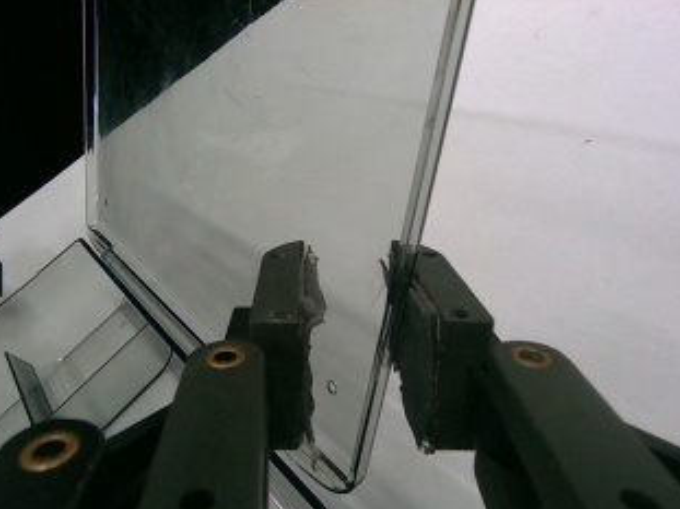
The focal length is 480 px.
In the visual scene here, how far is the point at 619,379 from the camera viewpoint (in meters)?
0.142

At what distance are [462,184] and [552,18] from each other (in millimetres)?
138

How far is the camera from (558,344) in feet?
0.507

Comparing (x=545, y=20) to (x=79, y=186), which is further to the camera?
(x=79, y=186)

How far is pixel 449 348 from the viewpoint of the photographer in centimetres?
7.4

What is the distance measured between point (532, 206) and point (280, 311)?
14.8 centimetres

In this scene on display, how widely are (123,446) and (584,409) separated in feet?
0.196

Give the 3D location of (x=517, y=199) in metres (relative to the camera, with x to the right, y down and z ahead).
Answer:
(0.072, -0.022, 0.200)

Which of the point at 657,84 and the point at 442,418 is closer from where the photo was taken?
the point at 442,418

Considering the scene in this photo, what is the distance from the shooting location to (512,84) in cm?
25.1

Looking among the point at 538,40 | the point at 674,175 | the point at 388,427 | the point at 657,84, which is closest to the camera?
the point at 388,427

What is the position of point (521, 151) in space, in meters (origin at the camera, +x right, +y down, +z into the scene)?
(0.080, -0.046, 0.217)

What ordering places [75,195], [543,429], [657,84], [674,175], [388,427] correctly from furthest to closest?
1. [75,195]
2. [657,84]
3. [674,175]
4. [388,427]
5. [543,429]

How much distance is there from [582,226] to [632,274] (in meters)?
0.026

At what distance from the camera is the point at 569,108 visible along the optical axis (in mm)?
225

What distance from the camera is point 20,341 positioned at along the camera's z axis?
210 mm

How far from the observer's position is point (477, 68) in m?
0.272

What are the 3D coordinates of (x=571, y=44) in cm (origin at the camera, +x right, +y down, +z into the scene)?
(12.1, -11.0, 25.6)

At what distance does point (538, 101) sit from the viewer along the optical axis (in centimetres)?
23.5

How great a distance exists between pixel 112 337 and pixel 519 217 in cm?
19.5

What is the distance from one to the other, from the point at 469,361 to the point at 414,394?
0.013m

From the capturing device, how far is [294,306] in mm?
80

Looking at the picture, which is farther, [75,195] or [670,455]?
[75,195]
